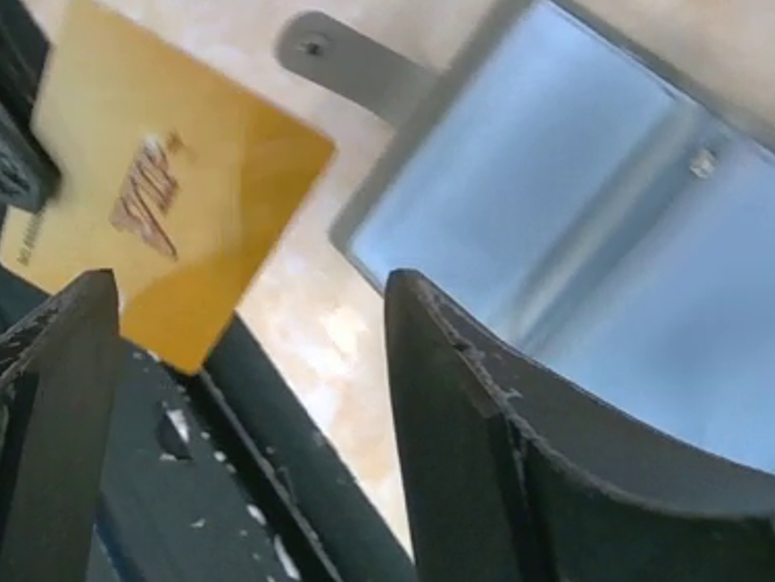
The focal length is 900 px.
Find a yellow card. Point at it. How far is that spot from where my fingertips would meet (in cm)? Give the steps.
Where the fingertips would meet: at (250, 288), depth ≈ 14.9 cm
Yellow card: at (192, 167), depth ≈ 17.1 cm
Forward = object depth − fingertip depth = 17.1 − 14.9 = 2.2 cm
Right of the fingertips ≈ -1.2 cm
Down from the fingertips ≈ -2.0 cm
Total distance = √(forward² + right² + down²) = √(2.2² + (-1.2)² + (-2.0)²) = 3.2 cm
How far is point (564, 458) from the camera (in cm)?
7.4
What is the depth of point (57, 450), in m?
0.10
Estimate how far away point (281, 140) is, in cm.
16.2
